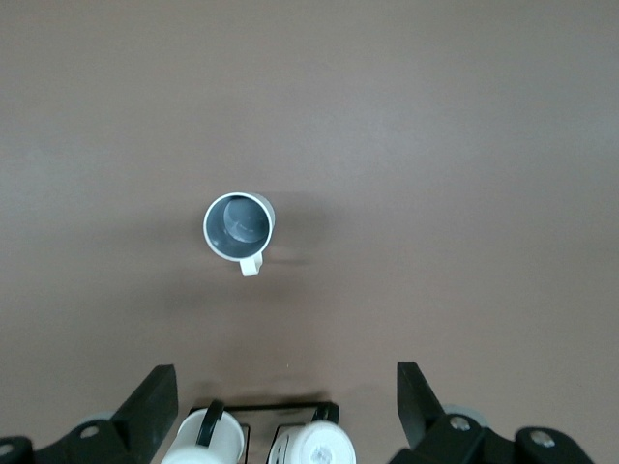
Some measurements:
Give the 3D distance separating pixel (68, 132) and pixel (99, 82).
Approximately 3.3 inches.
Tell me how far into the scene pixel (223, 227) sits, measured from the camera.
20.9 inches, roughly.
Camera-to-pixel (68, 132) range?
I'd estimate 20.7 inches.
the depth at pixel (478, 184)?
The depth is 21.3 inches.
